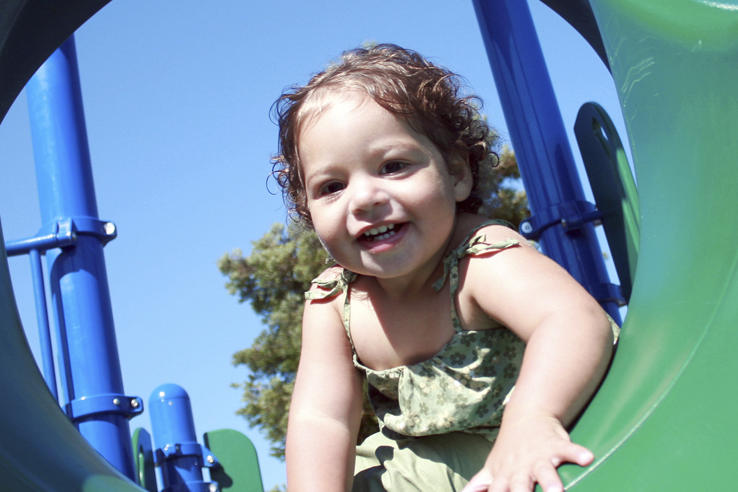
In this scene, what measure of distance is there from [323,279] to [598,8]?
2.12ft

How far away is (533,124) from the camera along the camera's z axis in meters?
2.61

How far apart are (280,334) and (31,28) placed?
7014mm

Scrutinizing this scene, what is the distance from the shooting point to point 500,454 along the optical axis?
37.1 inches

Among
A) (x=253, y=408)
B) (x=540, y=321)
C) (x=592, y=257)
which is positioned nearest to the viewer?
(x=540, y=321)

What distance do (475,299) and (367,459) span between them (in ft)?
1.15

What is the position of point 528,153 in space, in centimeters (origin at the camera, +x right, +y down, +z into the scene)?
(41, -24, 257)

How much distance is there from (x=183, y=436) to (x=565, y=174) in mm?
1439

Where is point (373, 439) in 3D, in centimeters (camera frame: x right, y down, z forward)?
(1, 28, 149)

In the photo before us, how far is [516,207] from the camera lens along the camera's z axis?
7800 millimetres

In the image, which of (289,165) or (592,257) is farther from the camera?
(592,257)

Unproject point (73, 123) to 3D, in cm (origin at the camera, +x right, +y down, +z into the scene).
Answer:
(-82, -34, 284)

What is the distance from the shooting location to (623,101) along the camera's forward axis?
1000mm

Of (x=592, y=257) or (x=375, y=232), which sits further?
(x=592, y=257)

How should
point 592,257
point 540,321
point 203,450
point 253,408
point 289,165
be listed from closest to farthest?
point 540,321, point 289,165, point 592,257, point 203,450, point 253,408

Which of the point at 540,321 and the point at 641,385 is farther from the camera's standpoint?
the point at 540,321

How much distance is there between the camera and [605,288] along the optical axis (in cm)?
233

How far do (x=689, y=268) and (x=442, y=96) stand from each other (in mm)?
741

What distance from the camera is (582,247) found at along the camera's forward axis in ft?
7.80

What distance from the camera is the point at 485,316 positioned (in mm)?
1326

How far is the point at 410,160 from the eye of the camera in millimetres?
1312

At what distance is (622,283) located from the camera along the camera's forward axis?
167 cm

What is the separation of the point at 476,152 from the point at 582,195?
0.89 metres
